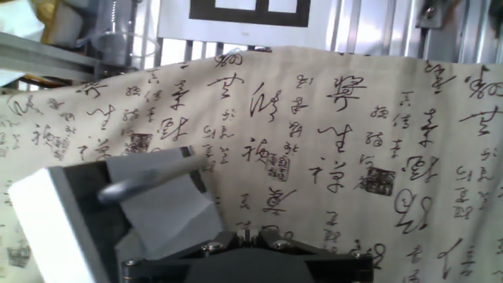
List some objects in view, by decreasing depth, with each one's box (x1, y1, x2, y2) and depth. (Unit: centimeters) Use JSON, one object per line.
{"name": "clear plastic cup", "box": [91, 0, 159, 69], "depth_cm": 45.8}
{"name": "calligraphy print cloth", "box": [0, 47, 503, 282], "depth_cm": 40.7}

